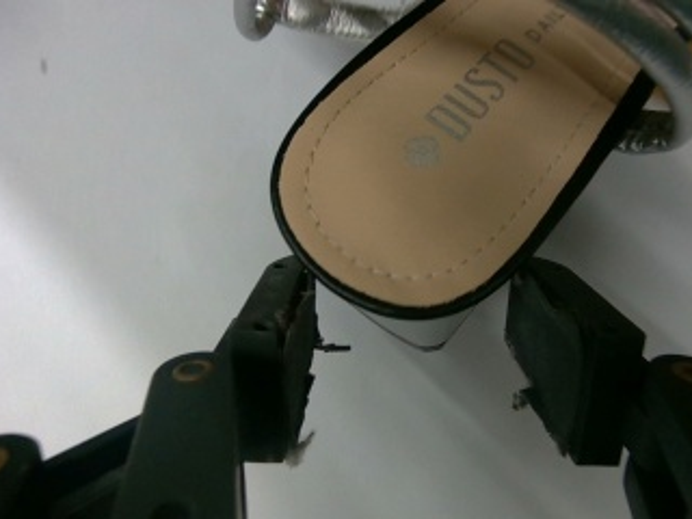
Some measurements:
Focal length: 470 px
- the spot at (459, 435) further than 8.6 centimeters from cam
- Yes.
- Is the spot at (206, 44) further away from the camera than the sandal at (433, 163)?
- Yes.
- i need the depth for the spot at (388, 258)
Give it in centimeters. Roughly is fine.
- About 8 centimeters.
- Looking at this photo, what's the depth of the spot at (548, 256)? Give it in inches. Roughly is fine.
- About 6 inches.
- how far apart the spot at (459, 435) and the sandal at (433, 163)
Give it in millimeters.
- About 95 millimeters.
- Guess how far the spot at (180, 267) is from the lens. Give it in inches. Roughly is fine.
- About 6 inches.
